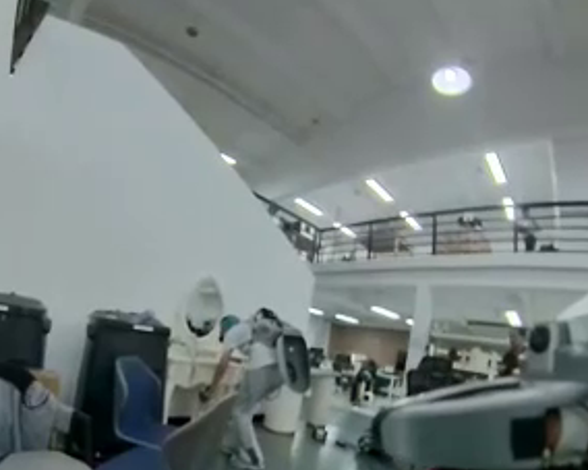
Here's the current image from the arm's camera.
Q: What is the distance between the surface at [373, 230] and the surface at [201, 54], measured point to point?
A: 5.71 m
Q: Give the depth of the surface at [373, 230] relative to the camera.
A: 8.32 m
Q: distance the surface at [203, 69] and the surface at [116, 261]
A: 5.74 m
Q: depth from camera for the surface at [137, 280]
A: 2.92 m
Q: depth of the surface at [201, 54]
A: 6.59 m
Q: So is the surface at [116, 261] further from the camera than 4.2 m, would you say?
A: No
